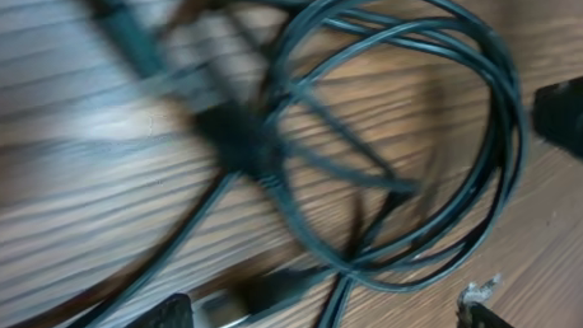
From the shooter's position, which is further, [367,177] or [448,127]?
[448,127]

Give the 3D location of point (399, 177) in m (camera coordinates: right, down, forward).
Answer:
(0.053, 0.007, 0.200)

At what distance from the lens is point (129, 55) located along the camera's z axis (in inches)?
5.13

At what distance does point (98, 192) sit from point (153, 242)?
2.4 cm

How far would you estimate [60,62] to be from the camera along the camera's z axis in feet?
0.400

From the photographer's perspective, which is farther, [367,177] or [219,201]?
[367,177]

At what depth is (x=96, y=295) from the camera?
13.4 cm

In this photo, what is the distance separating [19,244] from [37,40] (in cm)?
5.7

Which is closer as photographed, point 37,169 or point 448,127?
point 37,169

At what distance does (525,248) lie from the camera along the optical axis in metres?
0.278

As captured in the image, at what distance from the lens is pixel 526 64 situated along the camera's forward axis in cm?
24.8

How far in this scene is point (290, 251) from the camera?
0.561 feet

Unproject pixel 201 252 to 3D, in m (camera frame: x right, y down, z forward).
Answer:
(-0.032, 0.032, 0.151)

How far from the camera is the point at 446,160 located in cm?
21.7

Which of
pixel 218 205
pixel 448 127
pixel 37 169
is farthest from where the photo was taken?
pixel 448 127

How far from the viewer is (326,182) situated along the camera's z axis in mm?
176

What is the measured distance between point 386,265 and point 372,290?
0.016m

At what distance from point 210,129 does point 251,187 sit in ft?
0.089

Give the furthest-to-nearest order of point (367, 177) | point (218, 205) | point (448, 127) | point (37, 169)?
1. point (448, 127)
2. point (367, 177)
3. point (218, 205)
4. point (37, 169)

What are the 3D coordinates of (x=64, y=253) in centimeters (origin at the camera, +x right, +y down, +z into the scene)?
(-6.7, 2.7, 12.8)

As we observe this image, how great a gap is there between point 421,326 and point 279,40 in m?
0.172

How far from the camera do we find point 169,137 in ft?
0.459

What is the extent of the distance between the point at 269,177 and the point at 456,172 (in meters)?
0.120
